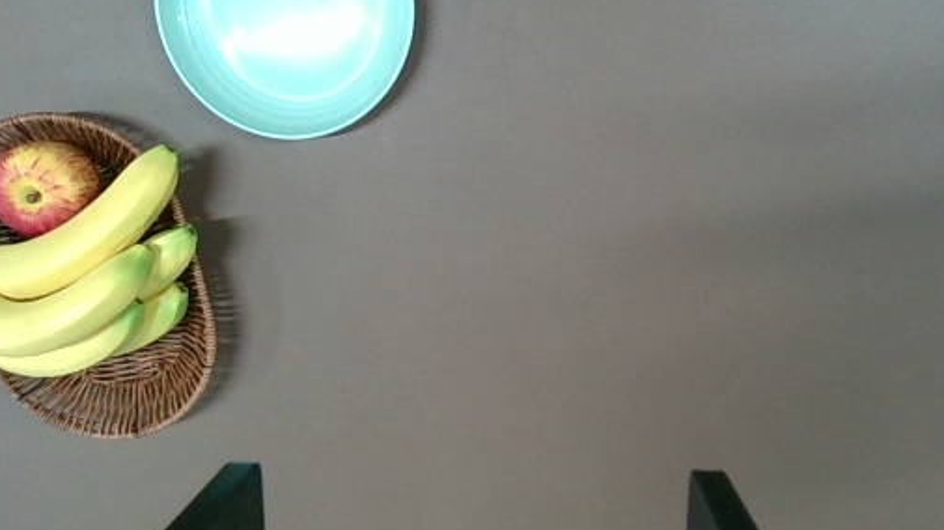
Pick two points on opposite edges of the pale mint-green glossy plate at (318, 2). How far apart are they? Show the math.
Real size ≈ 19.7 cm
Endpoints: (155, 2), (413, 2)
Size in the image = 413 - 155 = 258 px
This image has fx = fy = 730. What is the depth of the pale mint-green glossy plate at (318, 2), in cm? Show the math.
Distance from the camera = focal length × real size / size in the image = 730 × 19.7 / 258 = 55.7 cm
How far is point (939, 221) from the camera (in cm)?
59.1
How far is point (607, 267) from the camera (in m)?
0.60
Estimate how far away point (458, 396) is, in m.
0.64
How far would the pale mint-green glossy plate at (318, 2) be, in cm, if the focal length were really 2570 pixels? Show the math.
Distance from the camera = focal length × real size / size in the image = 2570 × 19.7 / 258 = 196.2 cm
